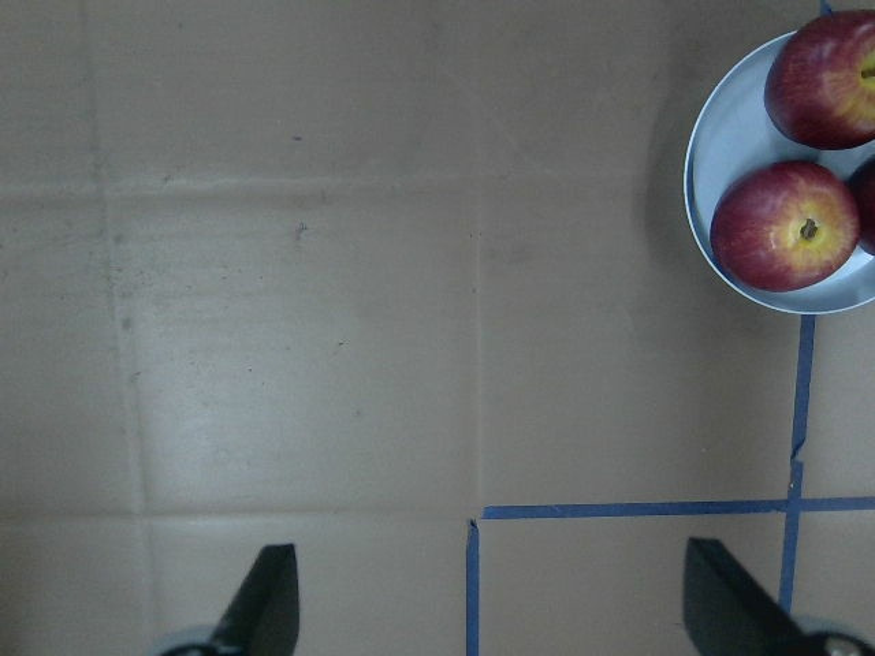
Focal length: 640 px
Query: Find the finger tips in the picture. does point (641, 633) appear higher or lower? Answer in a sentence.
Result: In the picture, point (641, 633) appears lower than the finger tips.
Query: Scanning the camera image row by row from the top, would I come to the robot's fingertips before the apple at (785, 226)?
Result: No.
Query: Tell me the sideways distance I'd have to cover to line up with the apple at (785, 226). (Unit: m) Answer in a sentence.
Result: Laterally, the apple at (785, 226) lies away from the gripper tips by 0.185 m right.
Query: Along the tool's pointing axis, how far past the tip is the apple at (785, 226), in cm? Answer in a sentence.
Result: Along the gripper's pointing direction, the apple at (785, 226) lies ahead of the fingertips by 21.7 cm.
